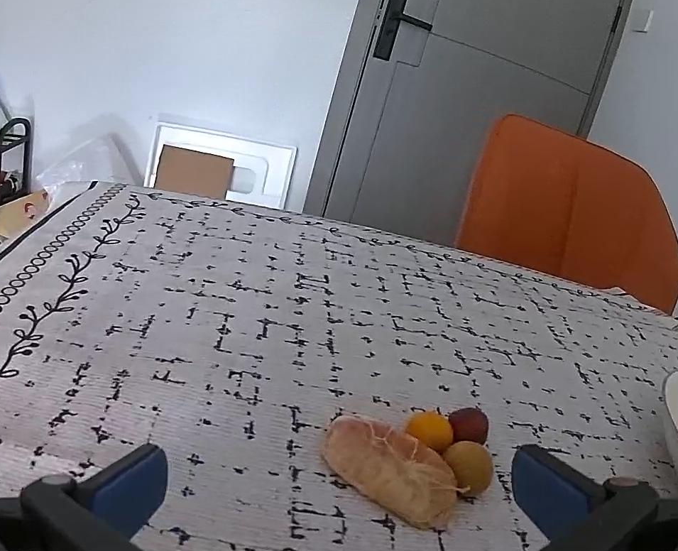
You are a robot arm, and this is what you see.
Between pixel 209,155 and pixel 615,157, which is at greater depth? Pixel 209,155
Between pixel 590,239 and pixel 194,105, which is at greater depth? Pixel 194,105
Please estimate how far pixel 444,167 lies from pixel 615,157. Around 2.9 ft
Taking depth into account, what's the distance between pixel 590,239 and pixel 237,99? Around 3.8 ft
Checking: how far is pixel 444,167 from my camera right now? Around 5.6 ft
Distance of pixel 436,82 from camera < 9.7 ft? (yes/no) Yes
the camera and pixel 237,99 less than 8 ft apart? (yes/no) Yes
